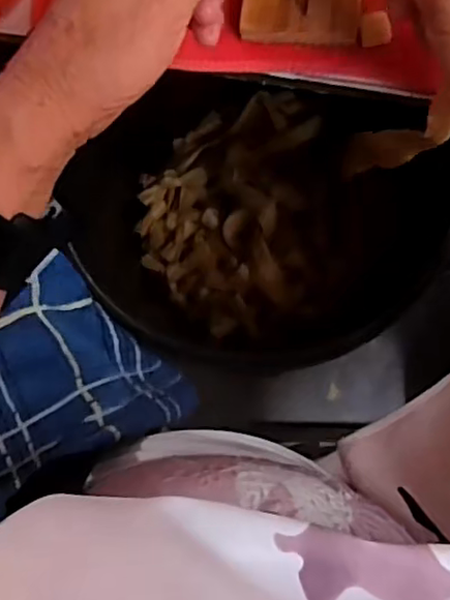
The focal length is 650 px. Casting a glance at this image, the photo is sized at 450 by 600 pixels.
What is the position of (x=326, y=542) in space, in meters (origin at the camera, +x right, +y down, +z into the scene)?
(0.036, 0.088, 0.232)

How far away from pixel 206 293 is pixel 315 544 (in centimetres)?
44.4

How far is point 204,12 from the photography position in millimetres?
295

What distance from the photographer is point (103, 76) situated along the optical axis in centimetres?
26.3

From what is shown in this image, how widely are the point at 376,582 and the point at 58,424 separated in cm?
26.5

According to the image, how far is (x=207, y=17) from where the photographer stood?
298mm

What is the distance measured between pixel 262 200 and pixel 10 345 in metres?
0.306

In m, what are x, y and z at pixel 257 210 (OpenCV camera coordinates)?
(0.031, -0.087, 0.639)

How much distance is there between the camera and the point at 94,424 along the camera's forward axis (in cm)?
44.4

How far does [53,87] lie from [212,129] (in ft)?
1.538

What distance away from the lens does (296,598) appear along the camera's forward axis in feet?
0.761

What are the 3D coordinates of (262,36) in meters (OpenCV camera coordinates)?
(0.019, -0.136, 0.341)

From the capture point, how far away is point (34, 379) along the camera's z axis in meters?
0.430

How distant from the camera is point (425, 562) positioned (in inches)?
9.05

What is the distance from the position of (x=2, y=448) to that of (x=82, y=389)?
6.6 centimetres

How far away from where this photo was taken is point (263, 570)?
0.763ft

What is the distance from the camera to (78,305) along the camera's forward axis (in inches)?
18.00

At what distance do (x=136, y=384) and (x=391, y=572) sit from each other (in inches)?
11.70
